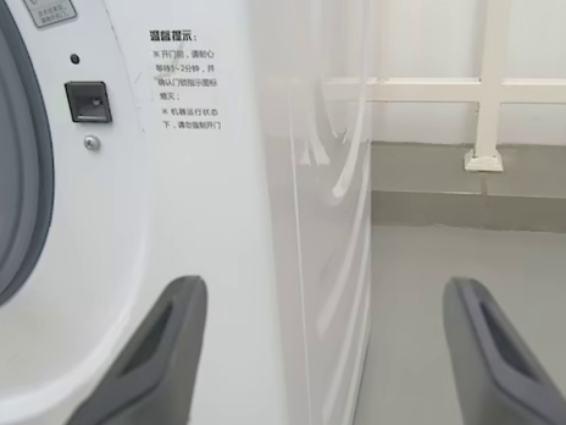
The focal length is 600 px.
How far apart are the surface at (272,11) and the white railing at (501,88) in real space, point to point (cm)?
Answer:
84.7 cm
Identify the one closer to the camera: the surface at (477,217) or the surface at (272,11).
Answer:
The surface at (272,11)
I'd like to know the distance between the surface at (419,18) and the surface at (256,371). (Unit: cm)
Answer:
85.4 cm
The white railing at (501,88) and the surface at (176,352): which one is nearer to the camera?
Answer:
The surface at (176,352)
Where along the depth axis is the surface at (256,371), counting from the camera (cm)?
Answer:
33.8 cm
